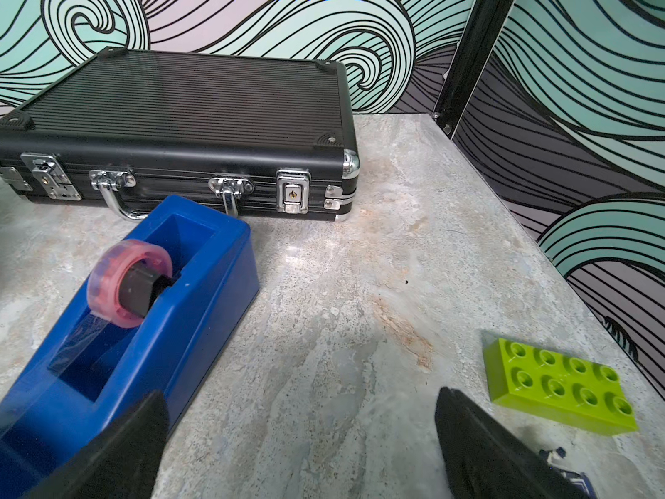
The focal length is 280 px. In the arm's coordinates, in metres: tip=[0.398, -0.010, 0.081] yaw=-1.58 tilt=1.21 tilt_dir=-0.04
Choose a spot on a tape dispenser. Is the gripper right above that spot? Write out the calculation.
Tape dispenser: pixel (166, 323)
Spot straight below the gripper: (286, 452)
Gap right in the image ≈ -0.058 m
Gap up in the image ≈ 0.035 m
Image right, in the arm's axes = (cos(yaw), sin(yaw)) = (cos(-1.58), sin(-1.58)) = (-0.009, -1.000)
Image up, in the arm's axes = (-sin(yaw), cos(yaw)) = (1.000, -0.009)
Move = gap right · image right + gap up · image up = -0.058 · (-0.009, -1.000) + 0.035 · (1.000, -0.009) = (0.036, 0.058) m
New position = tip + move = (0.398, -0.010) + (0.036, 0.058) = (0.434, 0.048) m
Distance to move = √(0.036² + 0.058²) = 0.068 m
Lined up (within 0.02 m)? 0.068 ≥ 0.02, so no
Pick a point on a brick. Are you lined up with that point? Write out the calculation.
Brick: pixel (559, 385)
Spot straight below the gripper: (286, 452)
Gap right in the image ≈ 0.158 m
Gap up in the image ≈ 0.028 m
Image right, in the arm's axes = (cos(yaw), sin(yaw)) = (cos(-1.58), sin(-1.58)) = (-0.009, -1.000)
Image up, in the arm's axes = (-sin(yaw), cos(yaw)) = (1.000, -0.009)
Move = gap right · image right + gap up · image up = 0.158 · (-0.009, -1.000) + 0.028 · (1.000, -0.009) = (0.027, -0.158) m
New position = tip + move = (0.398, -0.010) + (0.027, -0.158) = (0.425, -0.168) m
Distance to move = √(0.027² + (-0.158)²) = 0.160 m
Lined up (within 0.02 m)? 0.160 ≥ 0.02, so no
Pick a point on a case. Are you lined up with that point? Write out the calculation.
Case: pixel (183, 98)
Spot straight below the gripper: (286, 452)
Gap right in the image ≈ -0.108 m
Gap up in the image ≈ 0.254 m
Image right, in the arm's axes = (cos(yaw), sin(yaw)) = (cos(-1.58), sin(-1.58)) = (-0.009, -1.000)
Image up, in the arm's axes = (-sin(yaw), cos(yaw)) = (1.000, -0.009)
Move = gap right · image right + gap up · image up = -0.108 · (-0.009, -1.000) + 0.254 · (1.000, -0.009) = (0.255, 0.106) m
New position = tip + move = (0.398, -0.010) + (0.255, 0.106) = (0.653, 0.096) m
Distance to move = √(0.255² + 0.106²) = 0.276 m
Lined up (within 0.02 m)? 0.276 ≥ 0.02, so no
